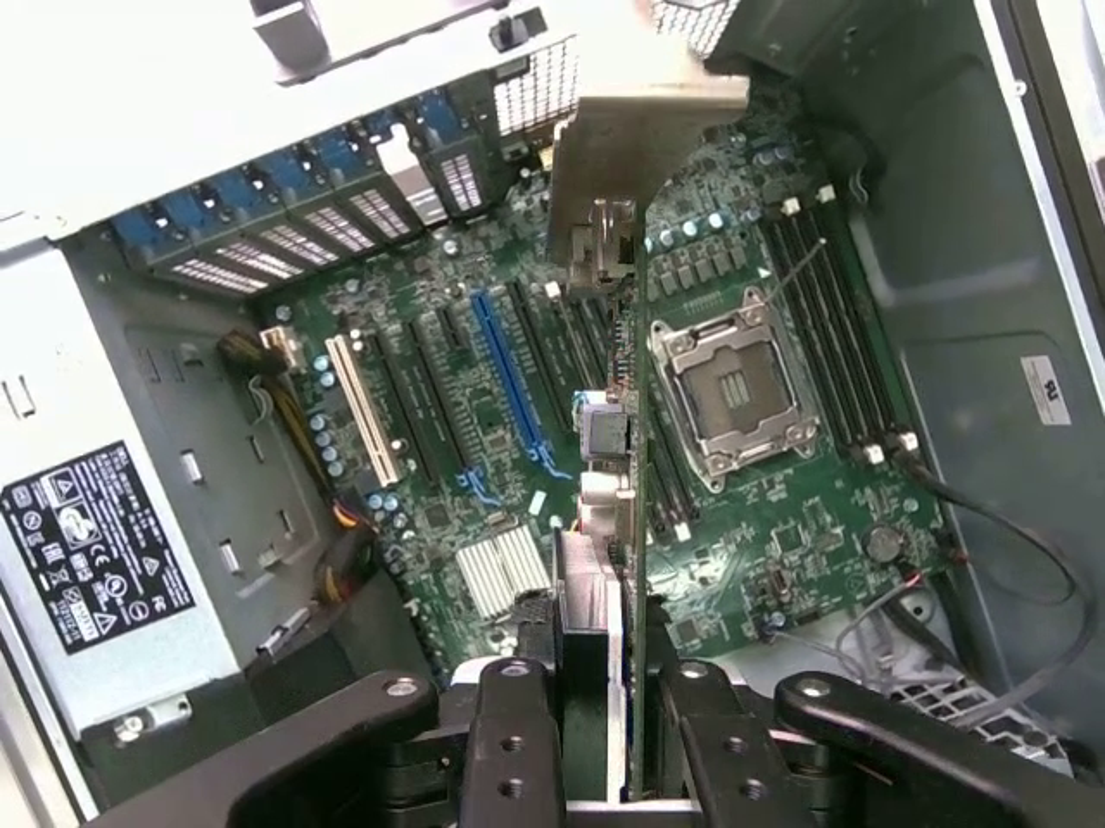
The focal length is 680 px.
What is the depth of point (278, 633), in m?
0.275
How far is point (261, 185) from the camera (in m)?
0.265
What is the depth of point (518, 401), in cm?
37.7
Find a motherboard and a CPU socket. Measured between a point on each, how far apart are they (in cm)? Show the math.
Motherboard: pixel (446, 354), depth ~ 37.9 cm
CPU socket: pixel (743, 413), depth ~ 38.2 cm
Gap across the image ~ 16.9 cm
Depth gap = 38.2 - 37.9 = 0.3 cm
Straight-line distance = sqrt(gap across the image**2 + depth gap**2) = sqrt(16.9**2 + 0.3**2) = 16.9 cm
